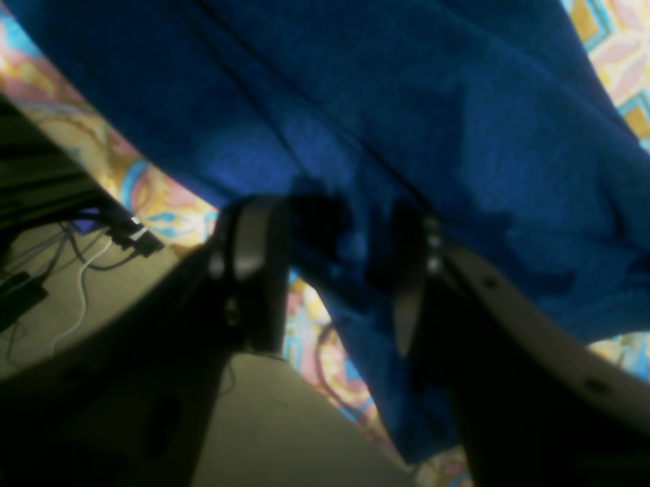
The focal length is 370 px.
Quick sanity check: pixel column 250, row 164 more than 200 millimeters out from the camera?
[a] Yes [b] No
b
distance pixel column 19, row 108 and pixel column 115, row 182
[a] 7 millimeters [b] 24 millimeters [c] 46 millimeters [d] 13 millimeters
c
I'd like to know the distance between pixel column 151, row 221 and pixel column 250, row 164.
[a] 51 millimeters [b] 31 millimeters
a
